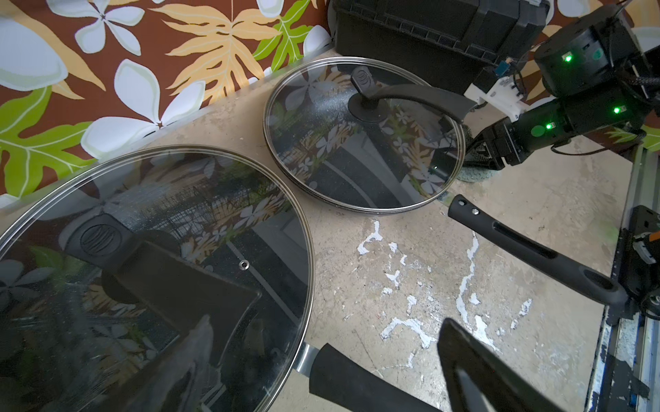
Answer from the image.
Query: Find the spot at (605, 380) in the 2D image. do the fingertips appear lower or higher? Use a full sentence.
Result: In the 2D image, the fingertips appear higher than the spot at (605, 380).
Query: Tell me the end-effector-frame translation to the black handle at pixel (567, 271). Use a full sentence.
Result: It's 0.24 m right, 0.08 m down and 0.12 m forward in the gripper's frame.
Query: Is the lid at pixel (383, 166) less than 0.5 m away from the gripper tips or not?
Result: Yep
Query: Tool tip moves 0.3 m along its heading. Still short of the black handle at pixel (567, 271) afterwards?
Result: Nope
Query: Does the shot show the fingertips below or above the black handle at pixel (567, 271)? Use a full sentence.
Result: The fingertips appear below the black handle at pixel (567, 271) in the shot.
